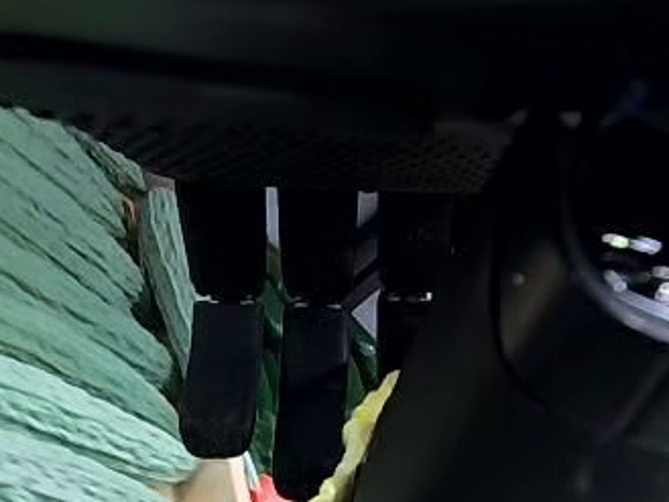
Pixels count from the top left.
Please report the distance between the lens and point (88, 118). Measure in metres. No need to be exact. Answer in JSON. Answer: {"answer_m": 0.07}
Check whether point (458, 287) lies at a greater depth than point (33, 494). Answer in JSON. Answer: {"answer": false}
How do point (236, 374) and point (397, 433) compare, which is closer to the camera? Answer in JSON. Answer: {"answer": "point (397, 433)"}
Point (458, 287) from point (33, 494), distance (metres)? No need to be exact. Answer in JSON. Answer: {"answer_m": 0.31}
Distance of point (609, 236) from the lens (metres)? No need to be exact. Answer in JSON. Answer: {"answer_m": 0.05}
